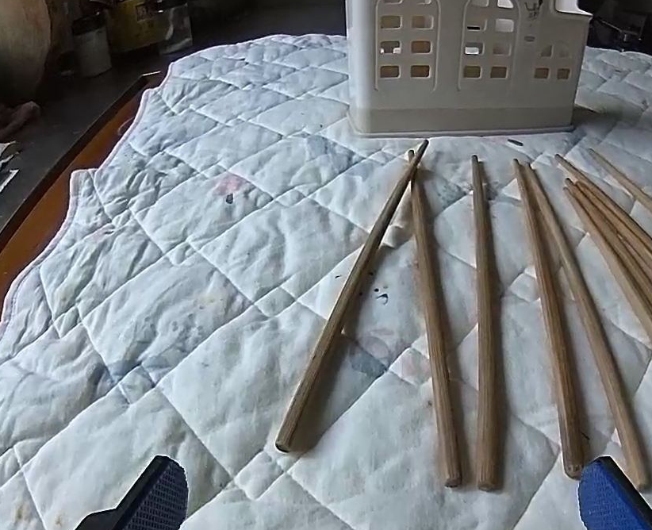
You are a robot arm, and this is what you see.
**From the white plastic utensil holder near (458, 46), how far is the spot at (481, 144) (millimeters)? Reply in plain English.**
It comes to 77 millimetres.

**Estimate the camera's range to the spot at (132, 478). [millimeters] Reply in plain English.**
Somewhere near 166 millimetres.

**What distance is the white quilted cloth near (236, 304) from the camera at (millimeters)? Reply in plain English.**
Close to 235 millimetres.

